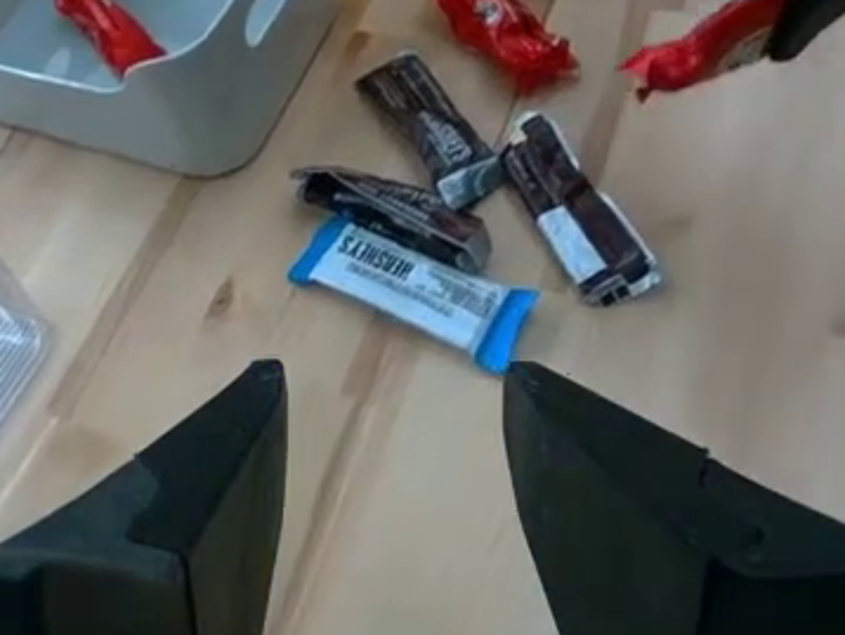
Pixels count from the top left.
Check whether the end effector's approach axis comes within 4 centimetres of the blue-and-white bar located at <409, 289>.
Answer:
no
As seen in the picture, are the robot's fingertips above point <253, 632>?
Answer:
Yes.
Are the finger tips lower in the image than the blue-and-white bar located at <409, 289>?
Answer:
Yes.
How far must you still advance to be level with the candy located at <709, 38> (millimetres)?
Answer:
160 millimetres along the approach axis.
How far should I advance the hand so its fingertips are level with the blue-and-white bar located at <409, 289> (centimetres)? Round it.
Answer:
I'd say 17 centimetres.
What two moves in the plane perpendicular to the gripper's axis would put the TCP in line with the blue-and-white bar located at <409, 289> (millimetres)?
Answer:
Move the gripper 20 millimetres to the right and 53 millimetres down.
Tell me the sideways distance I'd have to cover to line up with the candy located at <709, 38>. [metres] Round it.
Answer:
Approximately 0.11 metres to the right.
